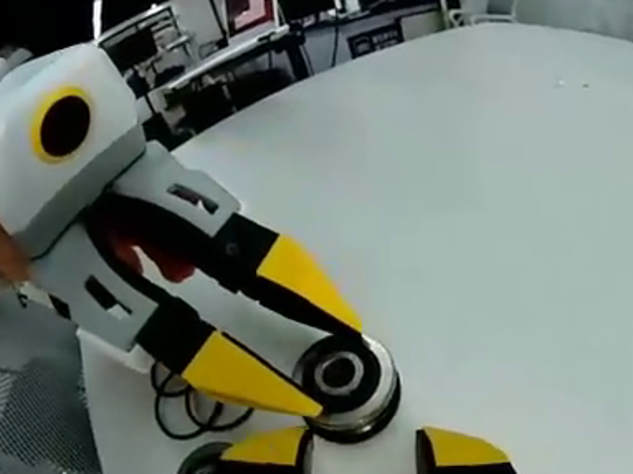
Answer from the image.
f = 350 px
> Judging by depth only, is point (x=118, y=56) nearer to the viewer than point (x=450, y=71)?
A) Yes
B) No
B
> Please report the distance between the lens and point (x=499, y=230).
A) 18.2 cm
B) 8.7 cm
A
> What's the z-distance of point (x=422, y=321) from the camera?
A) 15.5 cm
B) 3.3 cm
C) 33.7 cm
D) 7.1 cm
A
> Report the depth value at point (x=78, y=241).
A) 12.2 cm
B) 25.8 cm
C) 5.8 cm
A
> Distance of point (x=415, y=96) from the lens?
A) 127.1 cm
B) 229.0 cm
C) 70.6 cm
D) 39.2 cm
D
> What is the distance between the camera and point (x=456, y=339)?
A) 14.1 cm
B) 29.1 cm
A
> distance point (x=78, y=241) and point (x=499, y=230)
A) 109.0 cm
B) 36.8 cm
C) 21.4 cm
D) 63.3 cm
C
